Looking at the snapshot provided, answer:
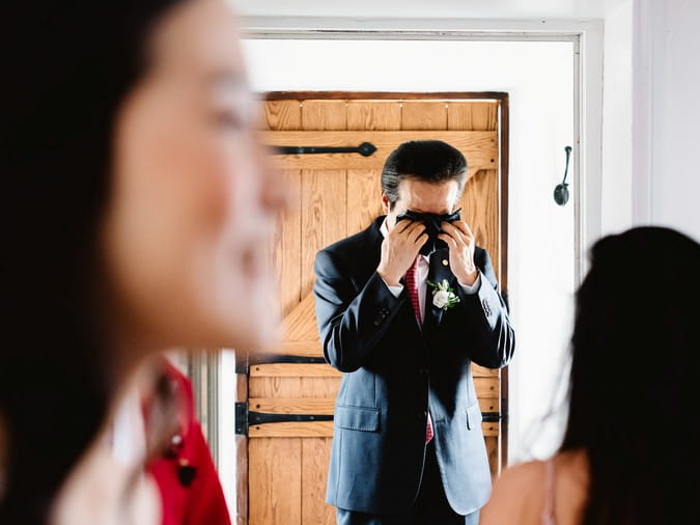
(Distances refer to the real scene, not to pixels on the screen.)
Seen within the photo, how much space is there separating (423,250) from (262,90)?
1.21 meters

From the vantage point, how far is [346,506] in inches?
68.3

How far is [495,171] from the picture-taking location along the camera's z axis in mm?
2941

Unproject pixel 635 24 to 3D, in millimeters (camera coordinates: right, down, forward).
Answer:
(669, -558, 1610)

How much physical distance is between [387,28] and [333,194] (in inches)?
47.9

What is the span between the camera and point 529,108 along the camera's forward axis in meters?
2.64

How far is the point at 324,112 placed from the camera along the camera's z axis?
295 cm

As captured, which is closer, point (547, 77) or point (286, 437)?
point (547, 77)

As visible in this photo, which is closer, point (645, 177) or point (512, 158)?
point (645, 177)

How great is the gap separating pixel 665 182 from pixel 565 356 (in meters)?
0.76

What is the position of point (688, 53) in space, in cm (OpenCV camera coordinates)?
(80, -49, 161)

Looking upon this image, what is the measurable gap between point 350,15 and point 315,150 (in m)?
1.22

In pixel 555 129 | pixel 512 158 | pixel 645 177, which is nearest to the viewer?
pixel 645 177

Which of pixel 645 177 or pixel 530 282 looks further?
pixel 530 282

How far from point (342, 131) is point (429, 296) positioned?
4.32 feet

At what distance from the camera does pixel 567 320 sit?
2.31 m

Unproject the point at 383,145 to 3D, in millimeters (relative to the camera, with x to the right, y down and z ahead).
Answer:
(140, -490, 2921)

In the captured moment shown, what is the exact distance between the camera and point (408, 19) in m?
1.77

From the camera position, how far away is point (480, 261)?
194 centimetres

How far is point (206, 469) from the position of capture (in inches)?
11.3

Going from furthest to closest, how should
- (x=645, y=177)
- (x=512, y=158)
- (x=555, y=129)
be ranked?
(x=512, y=158), (x=555, y=129), (x=645, y=177)

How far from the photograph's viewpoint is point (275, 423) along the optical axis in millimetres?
2958

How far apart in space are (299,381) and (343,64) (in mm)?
1361
